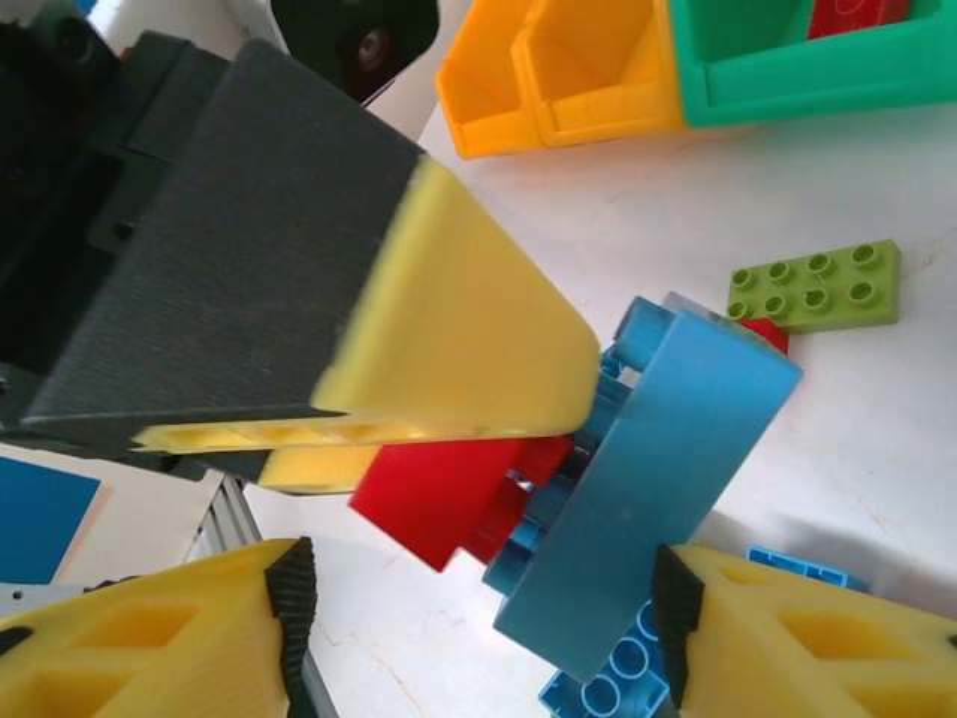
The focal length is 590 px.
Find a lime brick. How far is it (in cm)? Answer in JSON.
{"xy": [817, 286], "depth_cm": 23.5}
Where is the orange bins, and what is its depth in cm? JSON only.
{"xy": [570, 74], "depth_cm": 38.5}
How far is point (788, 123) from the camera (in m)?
0.29
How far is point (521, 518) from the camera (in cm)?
9.4
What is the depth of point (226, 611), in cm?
6.7
